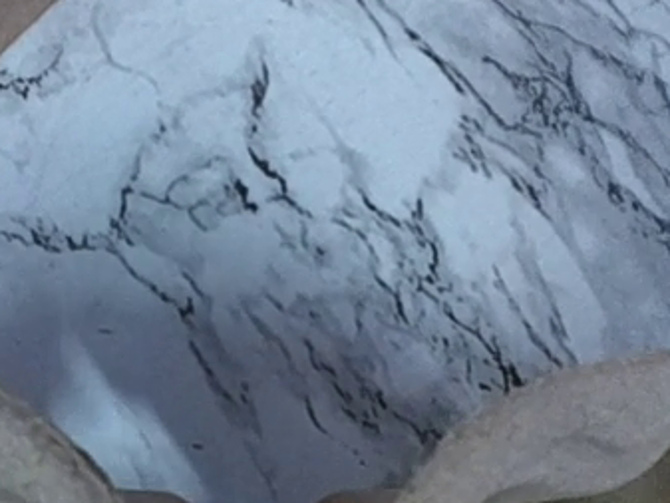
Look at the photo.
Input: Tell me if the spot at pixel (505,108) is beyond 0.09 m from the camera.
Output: yes
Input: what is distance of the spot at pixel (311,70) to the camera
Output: 0.132 m
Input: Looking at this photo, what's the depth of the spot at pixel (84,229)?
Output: 0.125 m
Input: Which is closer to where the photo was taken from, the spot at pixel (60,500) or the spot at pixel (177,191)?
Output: the spot at pixel (60,500)
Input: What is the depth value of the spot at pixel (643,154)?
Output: 0.140 m
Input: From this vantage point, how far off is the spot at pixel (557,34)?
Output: 0.139 m
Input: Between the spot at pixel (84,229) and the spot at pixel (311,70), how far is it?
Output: 0.054 m
